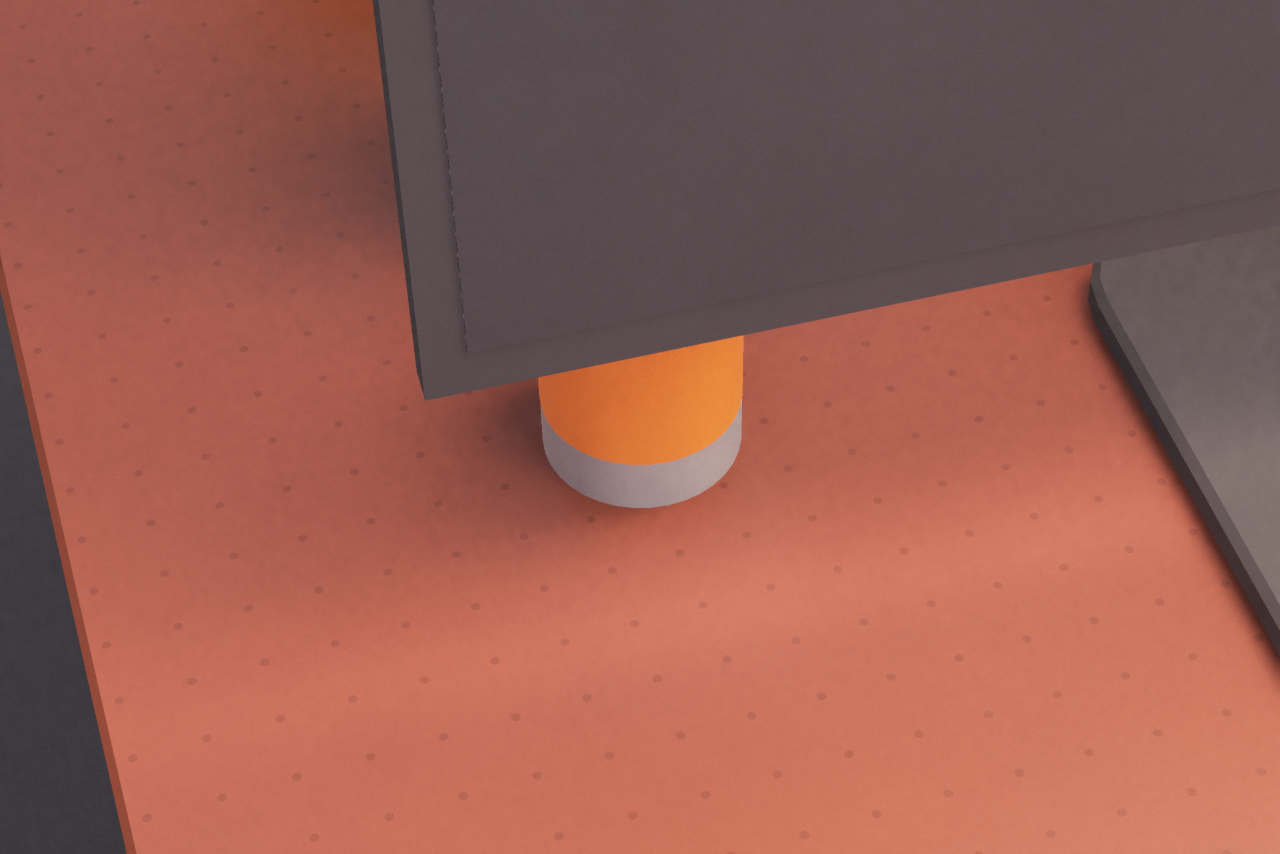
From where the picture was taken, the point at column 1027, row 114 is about 0.479 metres away.
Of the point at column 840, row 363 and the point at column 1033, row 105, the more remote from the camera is the point at column 840, row 363.
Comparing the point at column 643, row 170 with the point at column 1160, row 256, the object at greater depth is the point at column 1160, row 256.
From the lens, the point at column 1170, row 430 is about 0.593 metres away.
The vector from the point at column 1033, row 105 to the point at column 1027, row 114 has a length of 0.002 metres.
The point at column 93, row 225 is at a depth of 0.660 metres.
